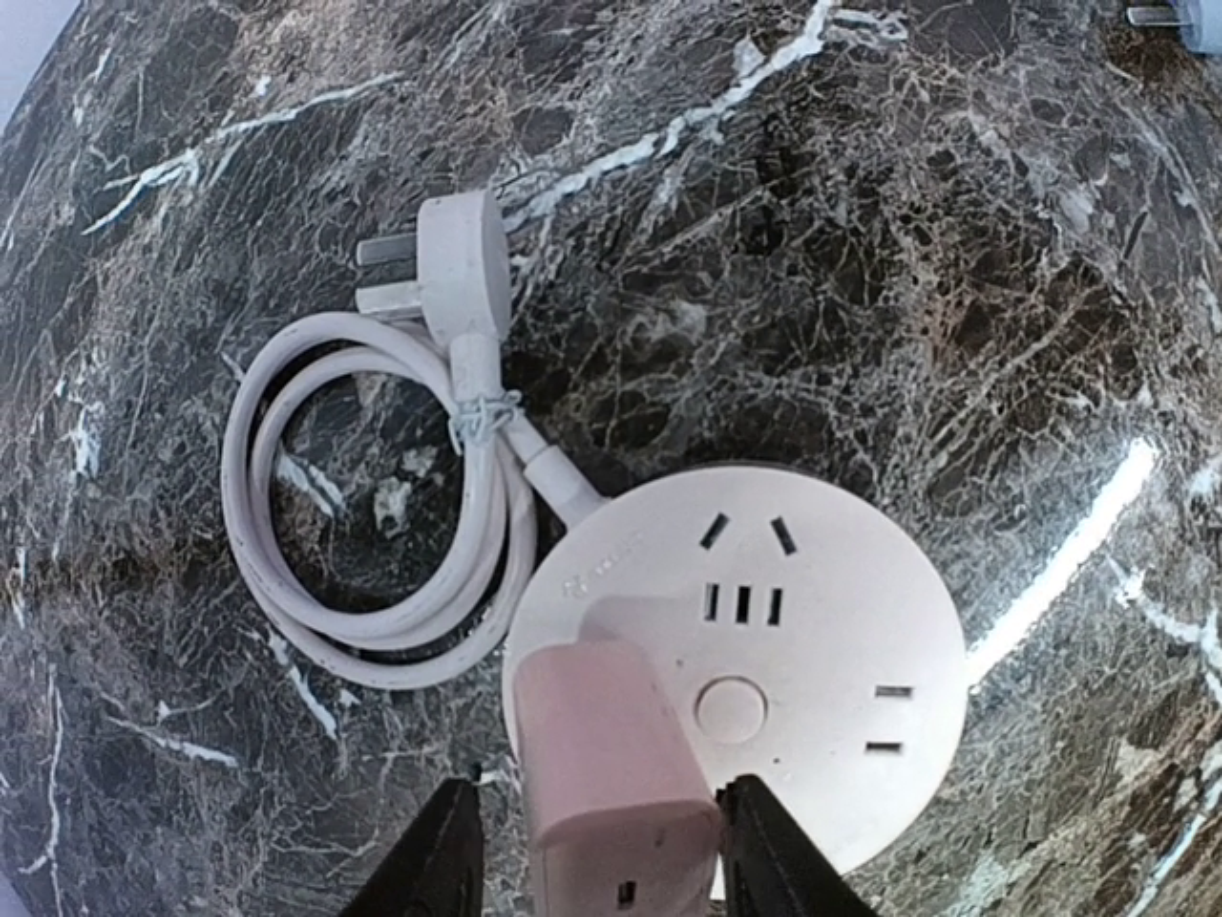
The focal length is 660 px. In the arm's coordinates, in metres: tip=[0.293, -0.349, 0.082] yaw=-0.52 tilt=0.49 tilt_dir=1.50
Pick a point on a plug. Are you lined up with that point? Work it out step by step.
Plug: at (625, 816)
Going straight down, the gripper lands at: (610, 808)
Offset right in the image ≈ 0.005 m
Offset up in the image ≈ 0.007 m
Image right, in the arm's axes = (cos(yaw), sin(yaw)) = (cos(-0.52), sin(-0.52)) = (0.868, -0.497)
Image up, in the arm's axes = (-sin(yaw), cos(yaw)) = (0.497, 0.868)
Move = offset right × image right + offset up × image up = 0.005 × (0.868, -0.497) + 0.007 × (0.497, 0.868) = (0.008, 0.004) m
New position = tip + move = (0.293, -0.349) + (0.008, 0.004) = (0.301, -0.345) m
Length of the move = √(0.008² + 0.004²) = 0.009 m
Lined up (within 0.02 m)? 0.009 < 0.02, so yes
